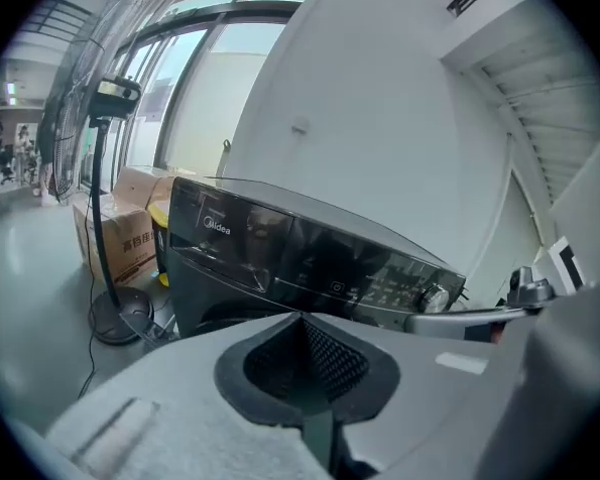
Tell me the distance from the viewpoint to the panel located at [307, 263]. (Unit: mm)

Approximately 198 millimetres.

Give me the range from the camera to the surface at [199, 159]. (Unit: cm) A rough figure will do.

Approximately 105 centimetres.

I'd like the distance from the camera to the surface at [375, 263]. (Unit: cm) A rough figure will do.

Approximately 19 centimetres.

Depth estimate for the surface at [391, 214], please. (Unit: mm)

Approximately 900 millimetres.

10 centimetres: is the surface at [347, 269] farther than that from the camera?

Yes.

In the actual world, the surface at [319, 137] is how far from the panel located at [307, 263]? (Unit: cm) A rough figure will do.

Approximately 85 centimetres.

